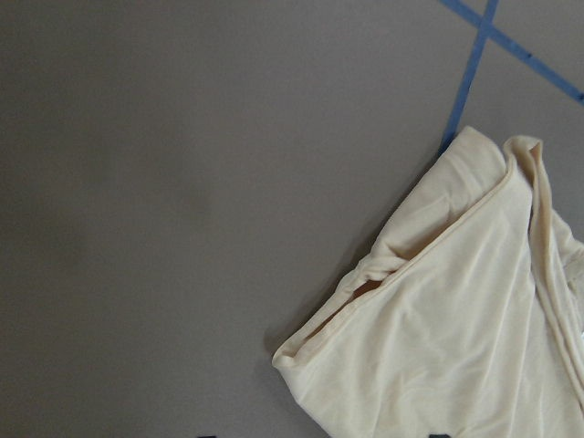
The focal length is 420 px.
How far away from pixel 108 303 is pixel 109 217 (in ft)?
0.153

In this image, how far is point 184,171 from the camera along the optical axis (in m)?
0.237

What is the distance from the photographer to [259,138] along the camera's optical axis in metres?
0.251

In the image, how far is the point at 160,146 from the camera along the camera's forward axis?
23.0cm

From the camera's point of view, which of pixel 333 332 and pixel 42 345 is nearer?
pixel 42 345

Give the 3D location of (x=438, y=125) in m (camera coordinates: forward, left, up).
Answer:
(0.303, -0.104, 0.069)

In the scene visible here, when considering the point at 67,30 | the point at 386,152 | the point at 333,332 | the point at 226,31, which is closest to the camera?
the point at 67,30

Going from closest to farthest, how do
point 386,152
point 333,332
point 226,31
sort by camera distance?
point 226,31, point 333,332, point 386,152

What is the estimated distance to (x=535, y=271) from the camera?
0.361m

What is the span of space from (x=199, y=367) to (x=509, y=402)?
0.277 m

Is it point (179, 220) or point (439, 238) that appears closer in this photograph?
point (179, 220)

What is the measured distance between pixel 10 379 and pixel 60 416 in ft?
0.108

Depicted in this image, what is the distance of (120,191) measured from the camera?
225mm

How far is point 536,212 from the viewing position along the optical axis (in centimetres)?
33.2

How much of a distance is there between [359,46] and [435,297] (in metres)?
0.172

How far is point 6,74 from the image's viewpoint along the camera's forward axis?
19.9 centimetres

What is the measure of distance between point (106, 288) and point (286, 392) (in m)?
0.133

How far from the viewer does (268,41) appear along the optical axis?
0.247 metres

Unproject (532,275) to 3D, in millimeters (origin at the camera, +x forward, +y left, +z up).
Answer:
(362, -205, -46)

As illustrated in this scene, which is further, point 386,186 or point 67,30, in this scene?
point 386,186

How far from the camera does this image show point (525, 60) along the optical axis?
330mm

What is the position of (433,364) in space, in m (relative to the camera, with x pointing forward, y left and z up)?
(0.299, -0.100, -0.101)
